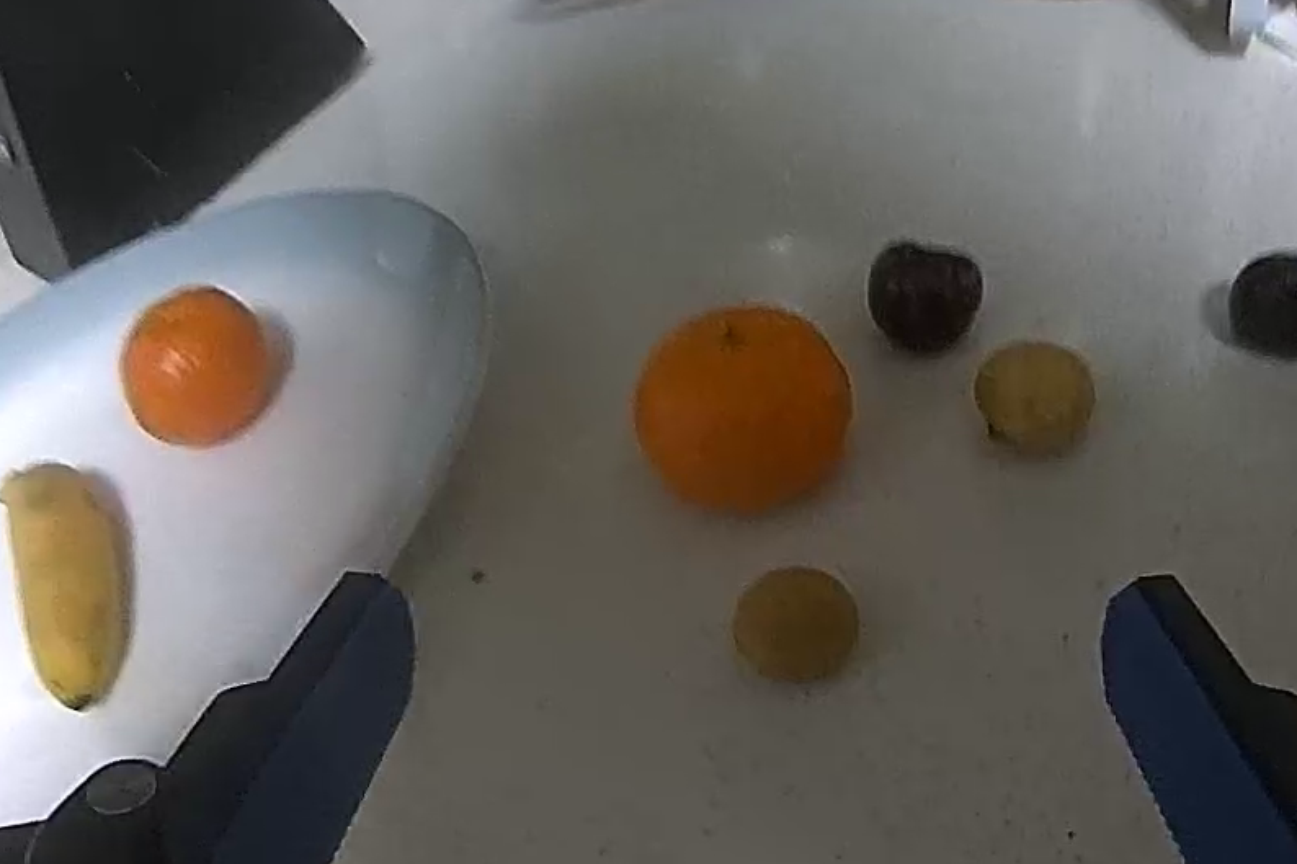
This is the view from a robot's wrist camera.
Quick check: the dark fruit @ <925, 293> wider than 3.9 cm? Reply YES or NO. NO.
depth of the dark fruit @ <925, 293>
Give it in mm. 243 mm.
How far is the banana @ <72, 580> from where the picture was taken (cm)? 20.5 cm.
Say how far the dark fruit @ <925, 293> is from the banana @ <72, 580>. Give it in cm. 22.8 cm.
